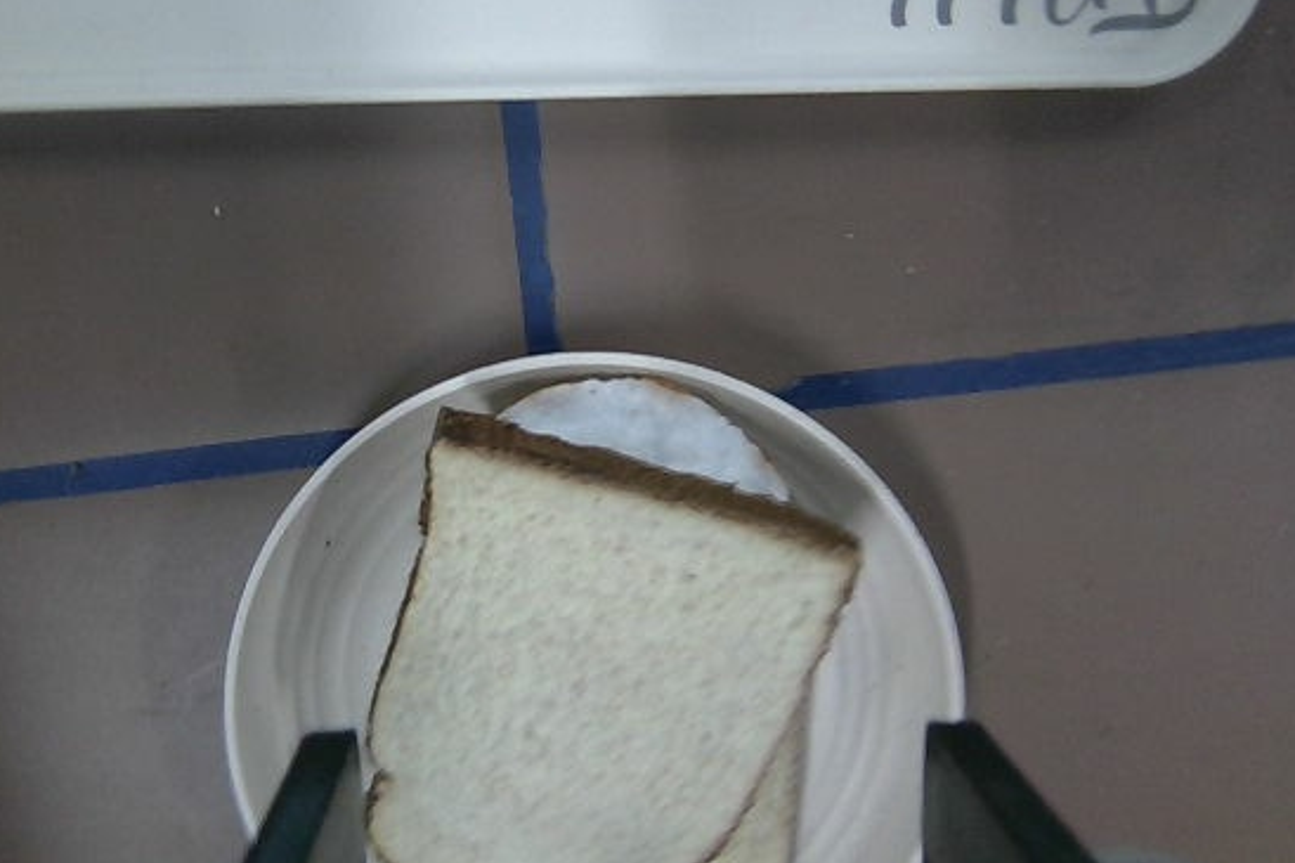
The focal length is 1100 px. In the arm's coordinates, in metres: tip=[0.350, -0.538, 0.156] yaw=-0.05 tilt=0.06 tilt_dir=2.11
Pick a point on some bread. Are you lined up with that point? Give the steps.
Bread: pixel (615, 625)
Spot straight below the gripper: (620, 579)
Error right in the picture: about -0.001 m
Error up in the picture: about -0.012 m
Picture right, in the arm's axes = (cos(yaw), sin(yaw)) = (cos(-0.05), sin(-0.05)) = (0.999, -0.050)
Picture up, in the arm's axes = (-sin(yaw), cos(yaw)) = (0.050, 0.999)
Move = error right * picture right + error up * picture up = -0.001 * (0.999, -0.050) + (-0.012) * (0.050, 0.999) = (-0.002, -0.012) m
Goal = tip + move = (0.350, -0.538) + (-0.002, -0.012) = (0.348, -0.550) m
Length of the move = sqrt((-0.002)^2 + (-0.012)^2) = 0.012 m
Lined up (within 0.02 m)? 0.012 < 0.02, so yes
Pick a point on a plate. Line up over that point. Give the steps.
Plate: pixel (322, 597)
Spot straight below the gripper: (620, 579)
Error right in the picture: about -0.083 m
Error up in the picture: about -0.013 m
Picture right, in the arm's axes = (cos(yaw), sin(yaw)) = (cos(-0.05), sin(-0.05)) = (0.999, -0.050)
Picture up, in the arm's axes = (-sin(yaw), cos(yaw)) = (0.050, 0.999)
Move = error right * picture right + error up * picture up = -0.083 * (0.999, -0.050) + (-0.013) * (0.050, 0.999) = (-0.084, -0.009) m
Goal = tip + move = (0.350, -0.538) + (-0.084, -0.009) = (0.266, -0.547) m
Length of the move = sqrt((-0.084)^2 + (-0.009)^2) = 0.084 m
Lined up already (within 0.02 m)? 0.084 >= 0.02, so no
